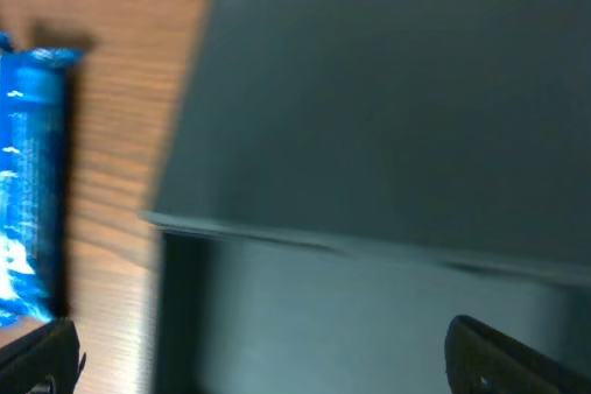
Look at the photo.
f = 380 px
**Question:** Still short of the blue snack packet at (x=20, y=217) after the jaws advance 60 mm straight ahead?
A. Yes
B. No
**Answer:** A.

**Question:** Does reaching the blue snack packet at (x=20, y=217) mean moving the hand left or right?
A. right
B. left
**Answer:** B.

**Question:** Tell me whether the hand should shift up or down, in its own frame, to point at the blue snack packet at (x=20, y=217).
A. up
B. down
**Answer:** B.

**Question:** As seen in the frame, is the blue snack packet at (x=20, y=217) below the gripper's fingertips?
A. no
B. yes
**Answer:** A.

